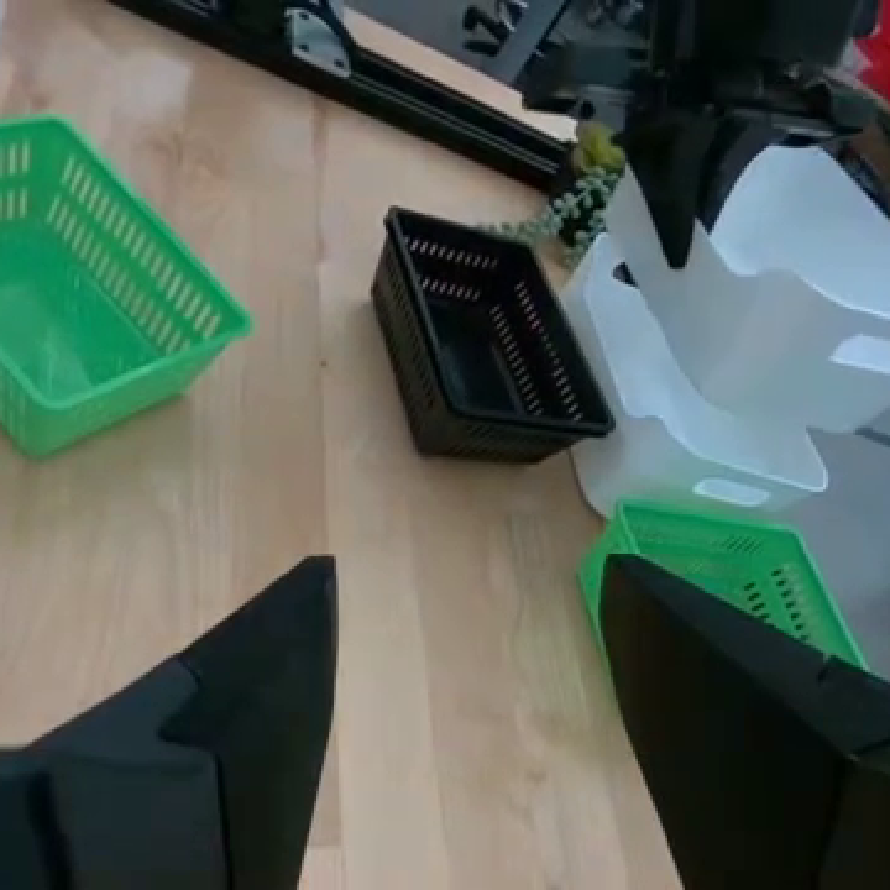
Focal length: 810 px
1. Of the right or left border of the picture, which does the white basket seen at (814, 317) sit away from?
left
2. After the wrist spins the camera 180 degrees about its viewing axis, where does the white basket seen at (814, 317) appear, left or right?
left
